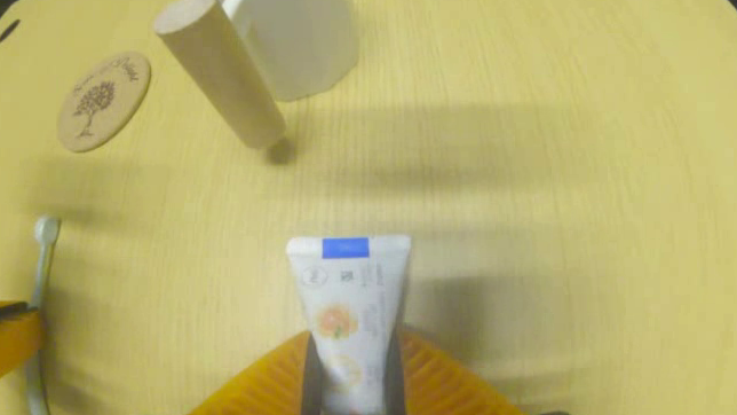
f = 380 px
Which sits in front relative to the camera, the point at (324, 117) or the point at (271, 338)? point at (271, 338)
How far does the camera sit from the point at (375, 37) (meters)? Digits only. 0.195
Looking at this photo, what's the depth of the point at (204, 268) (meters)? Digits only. 0.164
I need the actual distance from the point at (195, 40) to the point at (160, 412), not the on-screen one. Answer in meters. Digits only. 0.194
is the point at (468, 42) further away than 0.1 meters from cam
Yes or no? yes
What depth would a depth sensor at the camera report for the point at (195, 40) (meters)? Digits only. 0.086
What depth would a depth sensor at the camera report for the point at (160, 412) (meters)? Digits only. 0.142
